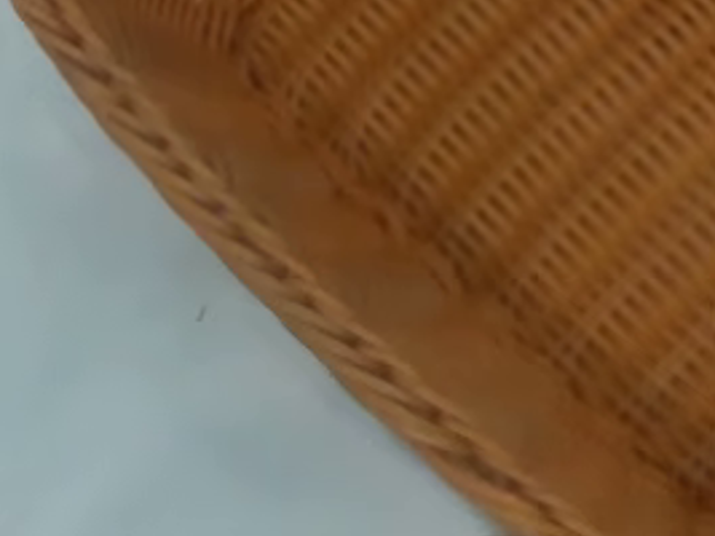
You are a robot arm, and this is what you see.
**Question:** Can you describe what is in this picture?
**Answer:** A close-up shows part of a brown woven wicker basket on a plain, pale blue-grey surface.

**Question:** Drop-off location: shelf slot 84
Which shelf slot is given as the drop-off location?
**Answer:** The drop-off location is shelf slot 84.

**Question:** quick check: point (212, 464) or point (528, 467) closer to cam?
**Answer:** point (528, 467)

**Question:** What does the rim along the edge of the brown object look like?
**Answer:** The rim has a twisted, rope-like braided pattern.

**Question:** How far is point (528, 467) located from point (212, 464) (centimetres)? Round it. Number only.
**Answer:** 13

